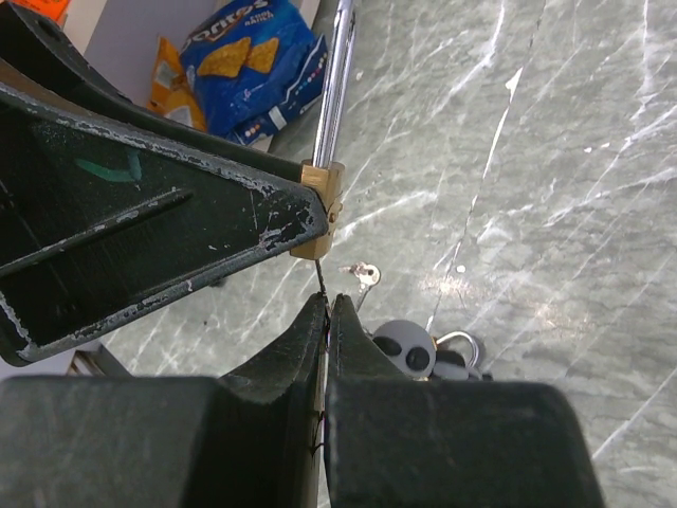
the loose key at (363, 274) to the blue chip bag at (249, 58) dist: 0.285 m
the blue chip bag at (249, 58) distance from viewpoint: 0.467 m
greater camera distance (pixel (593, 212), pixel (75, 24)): Pixel (75, 24)
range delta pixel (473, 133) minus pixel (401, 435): 0.318 m
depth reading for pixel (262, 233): 0.109 m
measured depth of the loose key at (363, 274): 0.372 m
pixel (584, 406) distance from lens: 0.248 m
